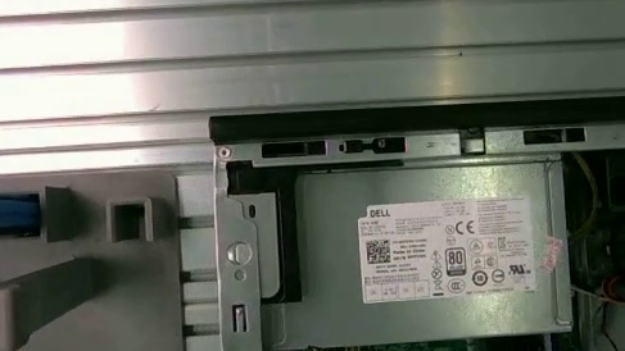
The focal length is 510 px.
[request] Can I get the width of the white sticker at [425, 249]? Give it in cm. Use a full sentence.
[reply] The span of the white sticker at [425, 249] from edge to edge is 4.2 centimeters.
